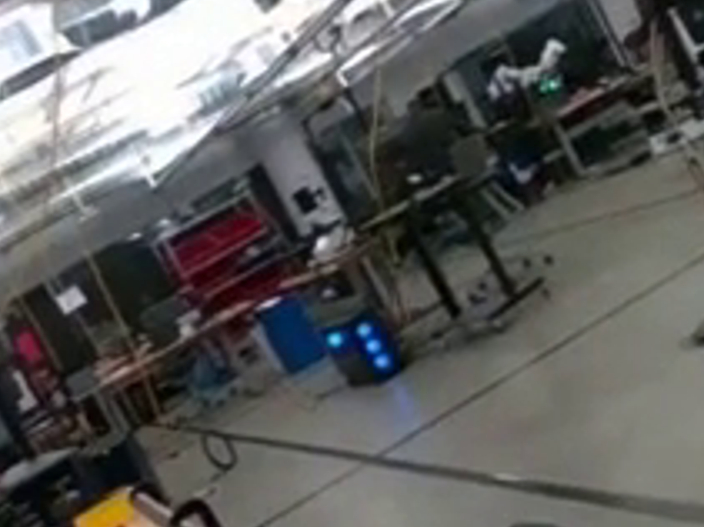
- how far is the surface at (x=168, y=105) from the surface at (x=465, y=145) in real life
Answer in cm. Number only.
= 151
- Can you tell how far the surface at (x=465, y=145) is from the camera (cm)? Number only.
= 574
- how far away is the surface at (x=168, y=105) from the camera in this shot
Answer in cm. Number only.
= 528
